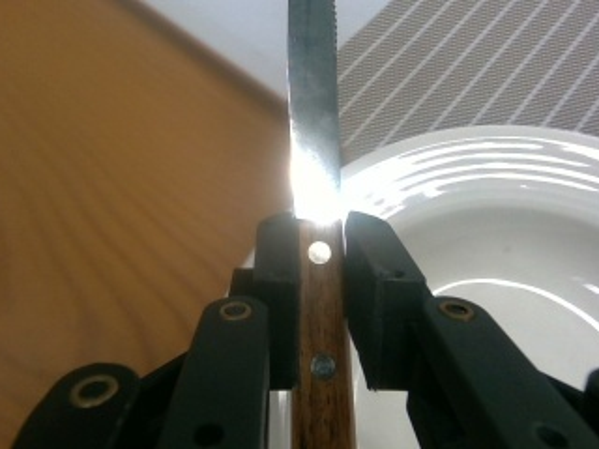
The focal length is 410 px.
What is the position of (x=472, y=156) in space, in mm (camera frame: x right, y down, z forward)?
(63, -25, 152)

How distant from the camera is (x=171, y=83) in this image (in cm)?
20.2

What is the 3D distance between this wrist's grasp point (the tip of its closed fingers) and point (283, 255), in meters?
0.031

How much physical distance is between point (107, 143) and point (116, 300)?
7.7cm

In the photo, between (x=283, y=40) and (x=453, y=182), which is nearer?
(x=453, y=182)

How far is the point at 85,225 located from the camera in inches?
7.01

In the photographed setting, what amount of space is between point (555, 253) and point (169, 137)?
170 millimetres

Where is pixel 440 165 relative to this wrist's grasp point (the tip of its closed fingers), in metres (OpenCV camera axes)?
(0.047, -0.028, 0.039)

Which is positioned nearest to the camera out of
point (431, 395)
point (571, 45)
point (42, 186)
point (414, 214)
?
point (431, 395)

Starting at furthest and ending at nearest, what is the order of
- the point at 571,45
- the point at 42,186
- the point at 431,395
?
the point at 571,45 → the point at 42,186 → the point at 431,395

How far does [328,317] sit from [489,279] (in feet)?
0.320

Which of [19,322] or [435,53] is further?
[435,53]

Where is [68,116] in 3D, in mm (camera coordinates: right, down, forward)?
(-115, -54, 197)

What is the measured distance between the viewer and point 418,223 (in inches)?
5.89

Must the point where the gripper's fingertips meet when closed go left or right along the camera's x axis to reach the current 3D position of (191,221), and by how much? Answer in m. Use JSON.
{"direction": "left", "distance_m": 0.052}

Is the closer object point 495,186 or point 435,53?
point 495,186

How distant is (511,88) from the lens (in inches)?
7.93

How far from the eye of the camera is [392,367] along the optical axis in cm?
7.7

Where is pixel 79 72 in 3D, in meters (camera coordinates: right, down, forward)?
(-0.115, -0.080, 0.206)

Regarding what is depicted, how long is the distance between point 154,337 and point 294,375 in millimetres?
103

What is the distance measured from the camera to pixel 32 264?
173 millimetres

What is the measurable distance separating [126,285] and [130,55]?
0.122 metres

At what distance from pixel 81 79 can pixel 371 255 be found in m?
0.195

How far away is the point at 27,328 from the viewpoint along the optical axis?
0.164 metres

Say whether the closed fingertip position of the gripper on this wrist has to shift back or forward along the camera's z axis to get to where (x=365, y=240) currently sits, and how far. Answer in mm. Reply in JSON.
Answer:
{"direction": "back", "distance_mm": 26}

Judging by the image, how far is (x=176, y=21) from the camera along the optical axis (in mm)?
221

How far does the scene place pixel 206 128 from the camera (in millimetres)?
193
